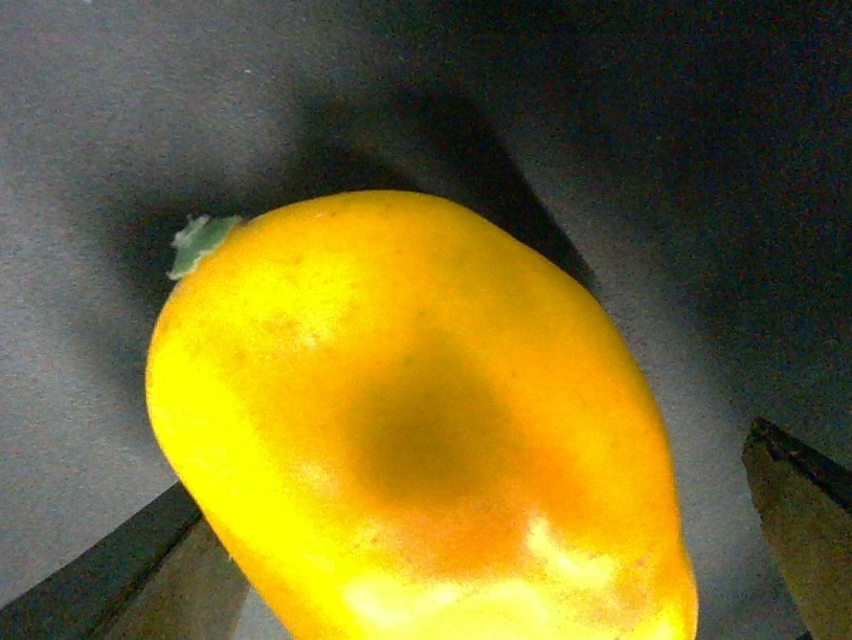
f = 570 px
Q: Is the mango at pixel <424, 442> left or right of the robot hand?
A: left
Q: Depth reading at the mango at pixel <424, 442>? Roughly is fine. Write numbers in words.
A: seven centimetres
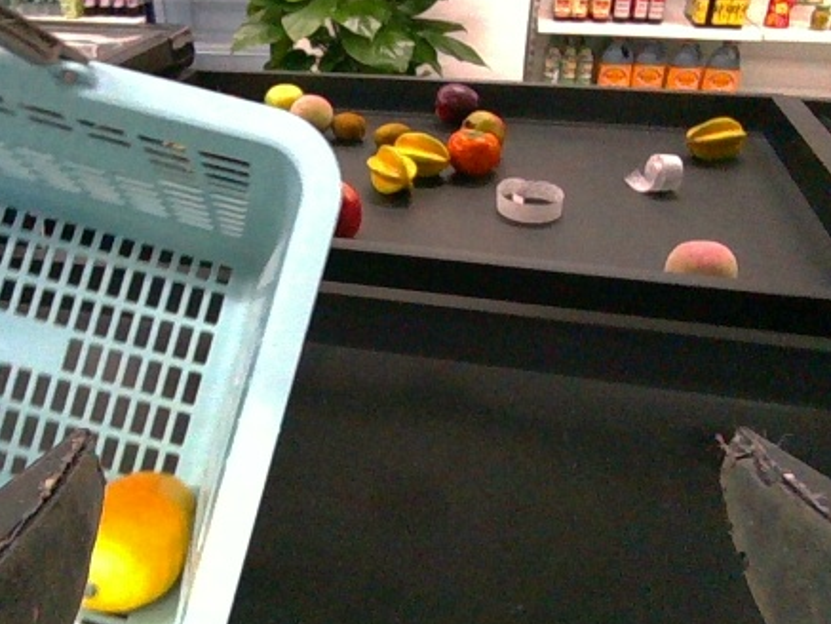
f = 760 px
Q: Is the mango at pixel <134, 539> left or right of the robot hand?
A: left
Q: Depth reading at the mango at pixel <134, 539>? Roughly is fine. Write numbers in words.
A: forty-one centimetres
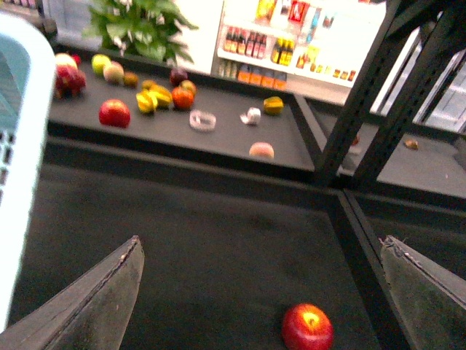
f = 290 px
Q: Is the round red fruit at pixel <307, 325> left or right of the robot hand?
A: right
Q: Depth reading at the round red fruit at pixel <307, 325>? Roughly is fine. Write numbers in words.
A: forty-seven centimetres
